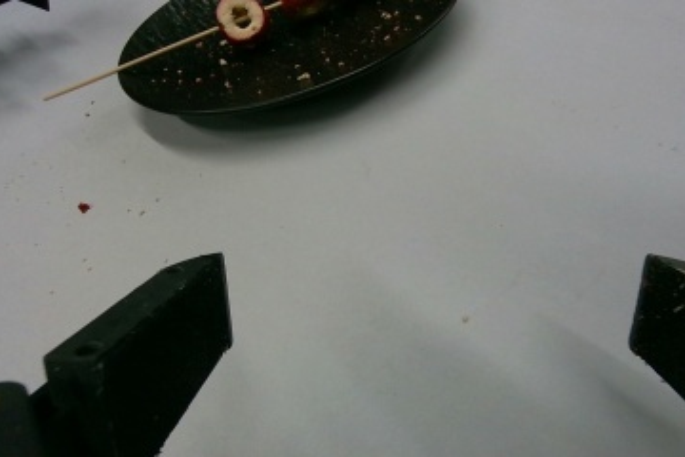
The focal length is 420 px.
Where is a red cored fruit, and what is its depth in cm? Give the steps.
Pixel: (238, 31)
Opposite edges: (219, 22), (267, 22)
Size in the image = 267 - 219 = 48 px
Real size ≈ 2.7 cm
Depth = focal length * real size / size in the image = 420 * 2.7 / 48 = 23.6 cm
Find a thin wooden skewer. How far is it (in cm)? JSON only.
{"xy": [212, 31], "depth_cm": 26.0}
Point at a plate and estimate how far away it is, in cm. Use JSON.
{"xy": [212, 79], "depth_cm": 23.0}
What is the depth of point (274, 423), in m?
0.118
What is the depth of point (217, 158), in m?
0.204
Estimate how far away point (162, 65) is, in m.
0.244
